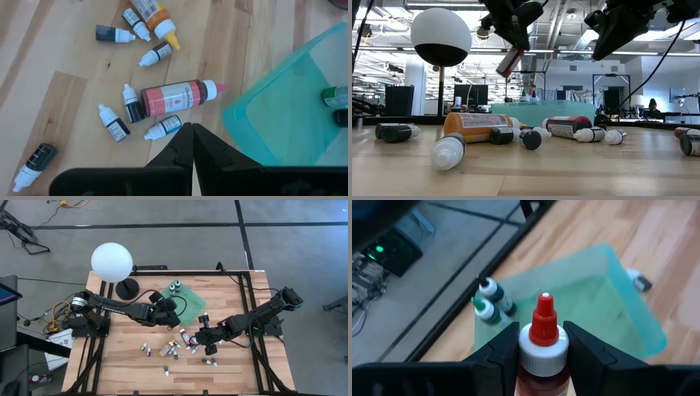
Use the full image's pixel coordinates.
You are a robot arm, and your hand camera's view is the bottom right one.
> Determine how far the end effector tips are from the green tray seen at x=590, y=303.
235 millimetres
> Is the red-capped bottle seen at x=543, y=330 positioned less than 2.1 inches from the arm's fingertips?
yes
